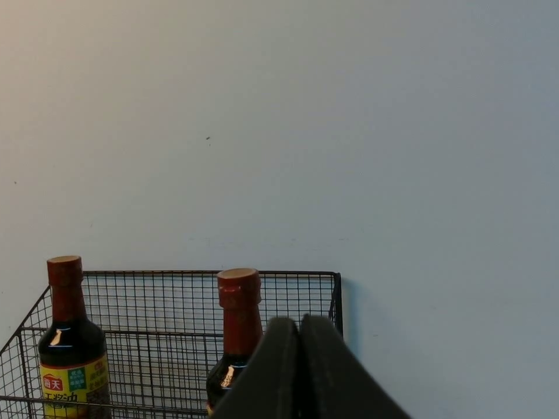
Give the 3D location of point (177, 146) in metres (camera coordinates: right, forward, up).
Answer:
(-0.118, 0.614, 0.073)

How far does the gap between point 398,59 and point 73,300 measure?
16.00 inches

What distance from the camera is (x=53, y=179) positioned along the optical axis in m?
0.66

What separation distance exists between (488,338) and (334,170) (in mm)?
243

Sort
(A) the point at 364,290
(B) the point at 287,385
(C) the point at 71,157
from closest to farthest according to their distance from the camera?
(B) the point at 287,385
(A) the point at 364,290
(C) the point at 71,157

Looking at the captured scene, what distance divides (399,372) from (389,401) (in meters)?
0.55

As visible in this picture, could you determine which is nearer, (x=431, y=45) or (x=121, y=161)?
(x=431, y=45)

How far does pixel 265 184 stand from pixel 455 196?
0.669 feet

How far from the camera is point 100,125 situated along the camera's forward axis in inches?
24.93

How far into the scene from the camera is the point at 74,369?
1.679 feet

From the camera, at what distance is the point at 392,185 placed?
562 mm

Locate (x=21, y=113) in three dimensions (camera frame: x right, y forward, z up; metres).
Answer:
(-0.316, 0.656, 0.118)

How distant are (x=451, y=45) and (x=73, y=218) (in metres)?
0.48

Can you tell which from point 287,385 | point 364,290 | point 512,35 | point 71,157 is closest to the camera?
point 287,385

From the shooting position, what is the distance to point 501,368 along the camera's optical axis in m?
0.56

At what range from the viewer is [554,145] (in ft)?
1.71

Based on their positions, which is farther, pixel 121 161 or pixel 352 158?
pixel 121 161

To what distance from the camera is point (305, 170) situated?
1.909 feet

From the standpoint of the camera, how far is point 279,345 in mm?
98

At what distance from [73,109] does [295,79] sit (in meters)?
0.27

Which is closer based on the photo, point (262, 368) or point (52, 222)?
point (262, 368)

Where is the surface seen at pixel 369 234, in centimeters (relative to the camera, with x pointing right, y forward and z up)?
(9.8, 57.5, -2.7)

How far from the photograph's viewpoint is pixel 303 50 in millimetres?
563
